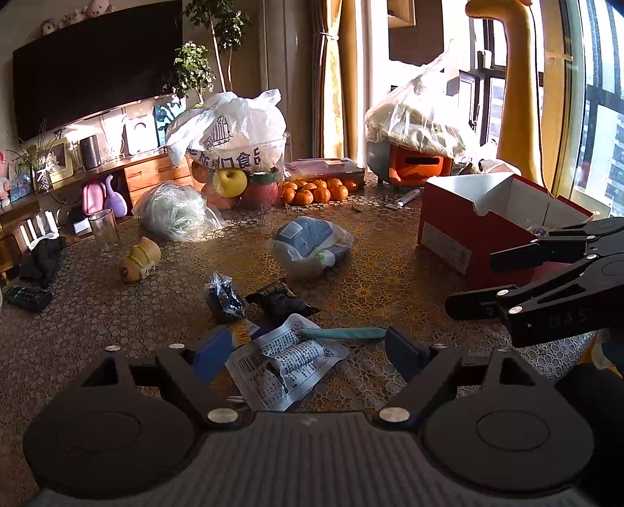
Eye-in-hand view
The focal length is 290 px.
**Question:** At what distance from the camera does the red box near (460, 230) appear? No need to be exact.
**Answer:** Somewhere near 36cm.

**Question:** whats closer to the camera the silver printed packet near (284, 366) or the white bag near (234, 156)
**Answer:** The silver printed packet, I think.

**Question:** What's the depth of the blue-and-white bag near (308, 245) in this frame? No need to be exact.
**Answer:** Looks like 39cm.

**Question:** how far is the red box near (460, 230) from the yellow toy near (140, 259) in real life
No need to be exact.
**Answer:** The distance is about 45cm.

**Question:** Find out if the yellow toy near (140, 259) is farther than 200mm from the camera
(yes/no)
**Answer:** Yes.

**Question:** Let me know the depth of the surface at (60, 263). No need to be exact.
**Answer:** It's roughly 44cm from the lens.

